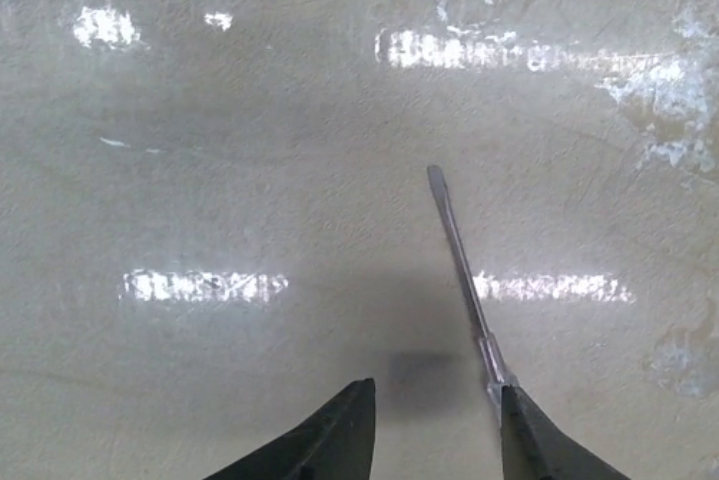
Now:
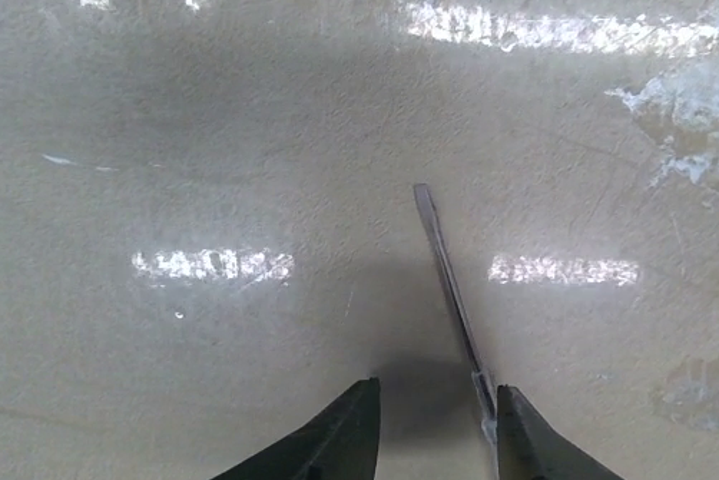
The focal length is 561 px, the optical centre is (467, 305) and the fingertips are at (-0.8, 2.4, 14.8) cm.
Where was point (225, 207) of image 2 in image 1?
[260, 185]
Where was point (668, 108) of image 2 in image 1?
[649, 99]
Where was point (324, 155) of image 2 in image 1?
[349, 139]
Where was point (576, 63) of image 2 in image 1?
[569, 60]
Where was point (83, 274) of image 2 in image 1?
[130, 247]
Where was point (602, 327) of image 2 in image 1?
[595, 298]
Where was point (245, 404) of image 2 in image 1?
[272, 369]
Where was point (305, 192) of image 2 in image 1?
[331, 173]
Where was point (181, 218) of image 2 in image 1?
[220, 196]
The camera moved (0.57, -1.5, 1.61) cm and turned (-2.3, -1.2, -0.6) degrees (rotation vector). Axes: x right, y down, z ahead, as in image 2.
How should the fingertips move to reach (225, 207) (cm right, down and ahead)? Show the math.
Same point in image 1: (260, 185)
Lens distortion: small
Without the rotation = (260, 185) rotated by (2.3, 1.2, 0.6) degrees = (273, 160)
Disparity in x = 273 - 225 = 48 px
Pixels from centre = 273 - 467 = -194 px
Depth = (focal length * move right - pixels from centre * move ahead) / disparity = (561 * 0.57 - (-194) * 1.61) / 48 = (319.77 - (-312.34)) / 48 = 632.11 / 48 = 13.2 cm
Right of the camera = (x - centre x) * depth / focal length = (225 - 467) * 13.2 / 561 = -5.7 cm
Down from the camera = (y - centre y) * depth / focal length = (207 - 305) * 13.2 / 561 = -2.3 cm
From the fingertips = (right, down, depth) - fingertips = (-5.7, -2.3, 13.2) - (-0.8, 2.4, 14.8) = (-4.9, -4.7, -1.6) cm
Between the fingers? no
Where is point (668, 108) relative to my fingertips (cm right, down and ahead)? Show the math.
Same point in image 1: (649, 99)
Lens distortion: small
Without the rotation = (649, 99) rotated by (2.3, 1.2, 0.6) degrees = (667, 73)
Disparity in y = 73 - 108 = -35 px
Pixels from centre = 73 - 305 = -232 px
Depth = (focal length * move down - pixels from centre * move ahead) / disparity = (561 * (-1.5) - (-232) * 1.61) / (-35) = (-841.5 - (-373.52)) / (-35) = -467.98 / (-35) = 13.4 cm
Right of the camera = (x - centre x) * depth / focal length = (668 - 467) * 13.4 / 561 = 4.8 cm
Down from the camera = (y - centre y) * depth / focal length = (108 - 305) * 13.4 / 561 = -4.7 cm
From the fingertips = (right, down, depth) - fingertips = (4.8, -4.7, 13.4) - (-0.8, 2.4, 14.8) = (5.6, -7.1, -1.4) cm
Between the fingers? no
